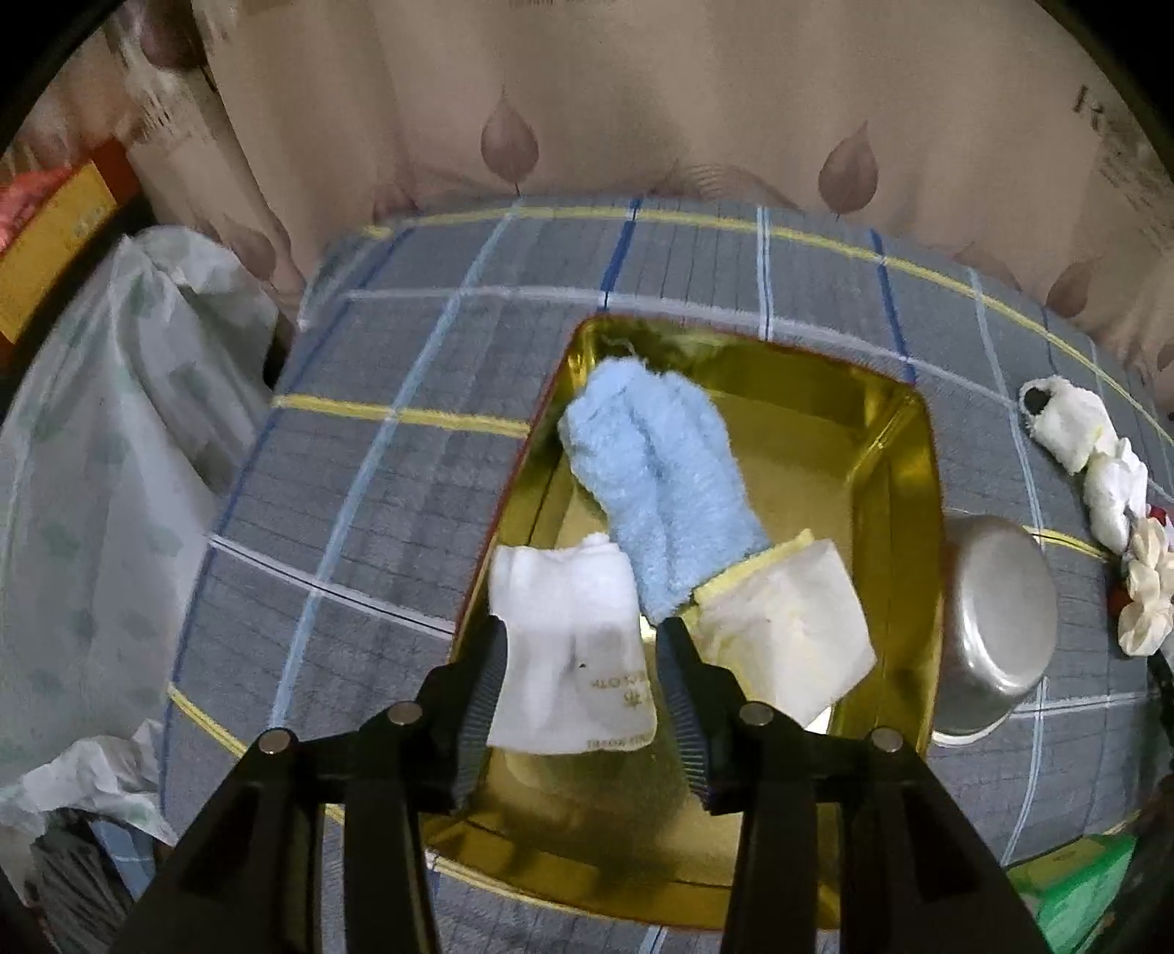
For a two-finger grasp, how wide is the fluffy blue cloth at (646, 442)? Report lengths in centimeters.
6.1
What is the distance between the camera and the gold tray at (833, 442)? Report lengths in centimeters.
21.3
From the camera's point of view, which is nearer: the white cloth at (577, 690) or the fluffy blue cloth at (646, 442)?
white cloth
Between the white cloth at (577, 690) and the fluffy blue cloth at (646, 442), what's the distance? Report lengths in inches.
4.0
